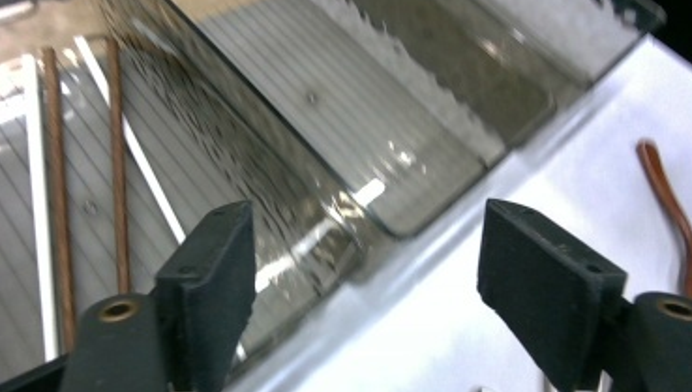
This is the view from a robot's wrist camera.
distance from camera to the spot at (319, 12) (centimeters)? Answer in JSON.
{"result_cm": 35.8}
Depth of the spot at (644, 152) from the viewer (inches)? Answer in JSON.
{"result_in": 14.3}
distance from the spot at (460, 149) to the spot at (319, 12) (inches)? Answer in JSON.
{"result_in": 6.8}
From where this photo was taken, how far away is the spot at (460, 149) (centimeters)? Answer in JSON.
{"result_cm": 31.8}
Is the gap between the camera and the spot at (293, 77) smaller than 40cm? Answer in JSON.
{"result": true}
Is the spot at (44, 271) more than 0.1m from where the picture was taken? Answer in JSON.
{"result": true}
